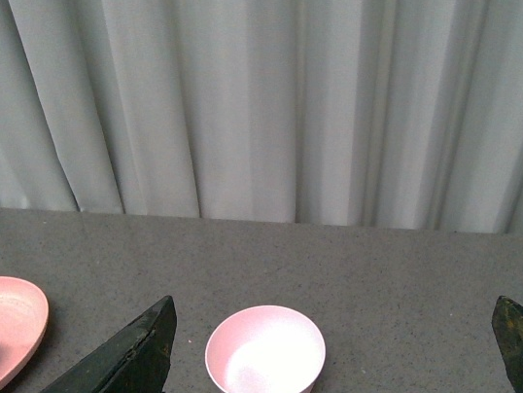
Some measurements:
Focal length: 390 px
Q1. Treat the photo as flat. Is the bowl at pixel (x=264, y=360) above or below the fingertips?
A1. below

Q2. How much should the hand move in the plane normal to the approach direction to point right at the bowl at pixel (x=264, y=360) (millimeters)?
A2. left: 43 mm, then down: 285 mm

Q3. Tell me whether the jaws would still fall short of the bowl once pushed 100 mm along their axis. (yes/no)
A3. yes

